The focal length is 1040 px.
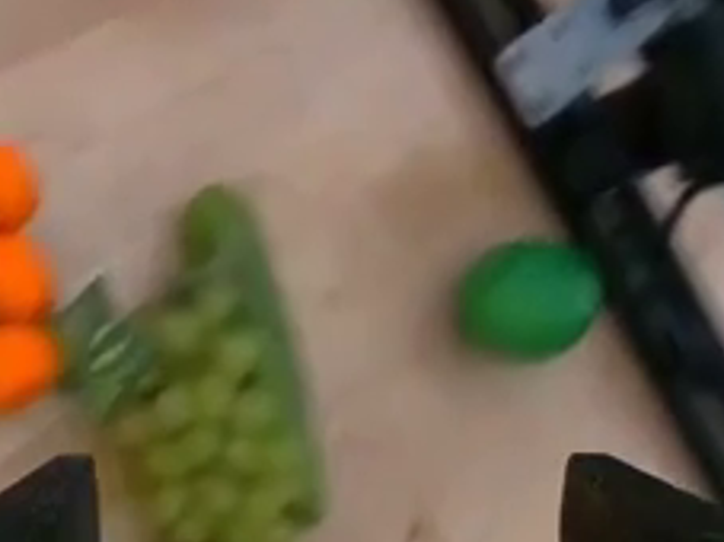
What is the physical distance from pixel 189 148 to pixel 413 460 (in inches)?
7.94

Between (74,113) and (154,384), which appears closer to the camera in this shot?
(154,384)

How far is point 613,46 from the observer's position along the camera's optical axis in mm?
708

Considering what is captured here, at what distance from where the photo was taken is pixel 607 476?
0.10 metres

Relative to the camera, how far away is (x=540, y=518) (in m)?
0.61

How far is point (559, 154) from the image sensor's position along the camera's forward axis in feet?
2.18

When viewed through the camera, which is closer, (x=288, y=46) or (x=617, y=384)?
(x=288, y=46)

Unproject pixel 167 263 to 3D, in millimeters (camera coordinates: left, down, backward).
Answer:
(93, -4, -484)

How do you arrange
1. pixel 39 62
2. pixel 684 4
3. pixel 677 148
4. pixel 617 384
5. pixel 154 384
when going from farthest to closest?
1. pixel 684 4
2. pixel 617 384
3. pixel 677 148
4. pixel 39 62
5. pixel 154 384

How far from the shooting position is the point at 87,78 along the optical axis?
47.9 centimetres

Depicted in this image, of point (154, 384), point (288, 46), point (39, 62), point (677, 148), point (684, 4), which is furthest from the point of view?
point (684, 4)

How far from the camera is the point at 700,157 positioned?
607 millimetres

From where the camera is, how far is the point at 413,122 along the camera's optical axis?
61.1cm

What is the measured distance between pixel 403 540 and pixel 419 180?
20.3cm

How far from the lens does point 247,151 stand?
0.53 metres

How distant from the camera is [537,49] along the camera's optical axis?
0.66 m

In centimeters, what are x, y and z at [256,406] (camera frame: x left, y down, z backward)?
(4.5, 5.7, -43.1)

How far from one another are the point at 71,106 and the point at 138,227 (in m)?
0.06

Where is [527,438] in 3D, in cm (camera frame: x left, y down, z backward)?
(-9.4, 9.8, -61.3)

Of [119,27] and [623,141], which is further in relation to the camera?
[623,141]

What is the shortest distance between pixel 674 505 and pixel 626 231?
24.05 inches

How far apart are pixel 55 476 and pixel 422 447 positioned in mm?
477

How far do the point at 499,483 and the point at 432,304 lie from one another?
10.8cm
